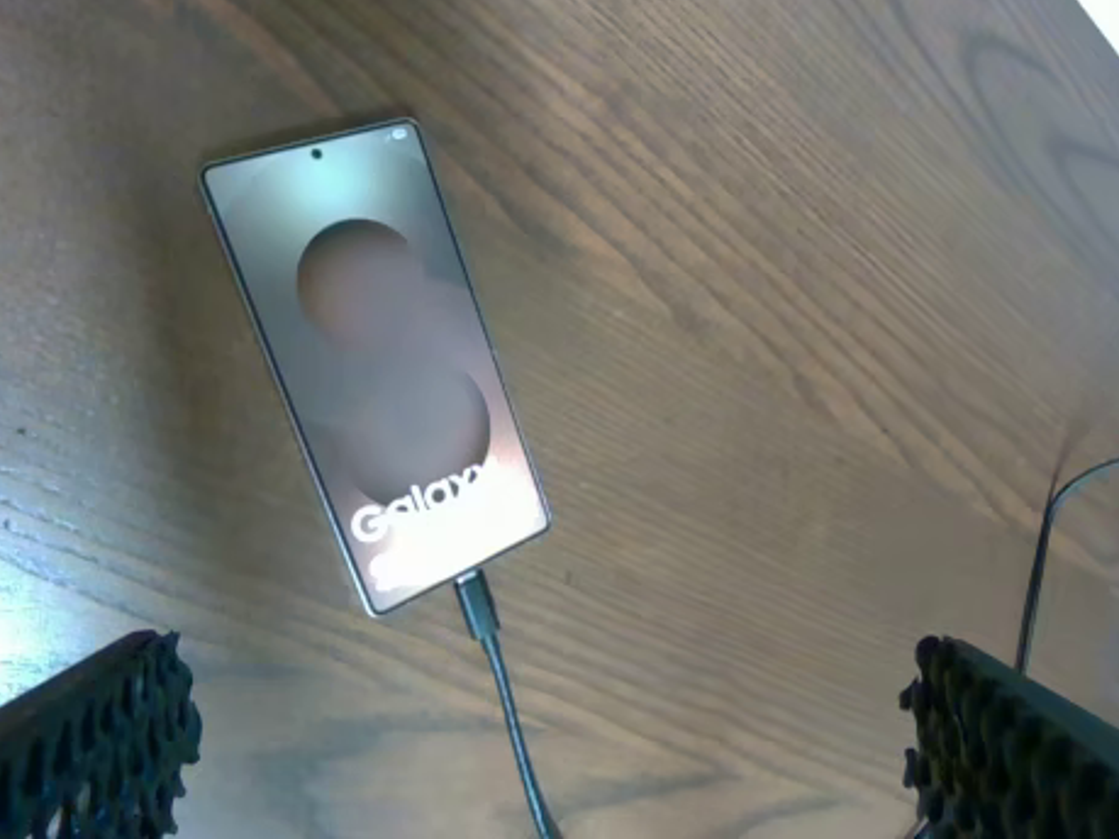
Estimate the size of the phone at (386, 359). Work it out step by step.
Actual size ≈ 16.0 cm
Endpoints: (304, 141), (467, 570)
Apparent size = sqrt((467 - 304)^2 + (570 - 141)^2) = 459 px
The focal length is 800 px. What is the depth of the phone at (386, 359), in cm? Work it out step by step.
Distance from the camera = focal length * actual size / apparent size = 800 * 16.0 / 459 = 27.9 cm
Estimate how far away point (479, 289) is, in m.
0.30
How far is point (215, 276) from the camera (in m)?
0.26
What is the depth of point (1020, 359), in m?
0.50
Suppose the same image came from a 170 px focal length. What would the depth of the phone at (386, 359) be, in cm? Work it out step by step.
Distance from the camera = focal length * actual size / apparent size = 170 * 16.0 / 459 = 5.9 cm
